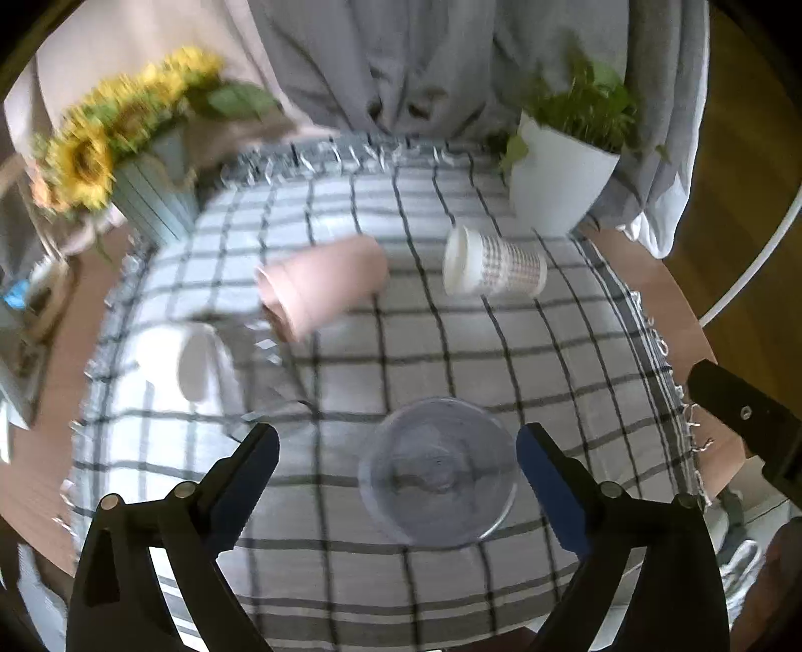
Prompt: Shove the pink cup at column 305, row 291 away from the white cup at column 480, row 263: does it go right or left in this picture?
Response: left

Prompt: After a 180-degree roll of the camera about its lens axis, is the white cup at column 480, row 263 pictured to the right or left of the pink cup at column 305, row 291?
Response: left

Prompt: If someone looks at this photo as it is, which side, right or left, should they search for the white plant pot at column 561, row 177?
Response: right

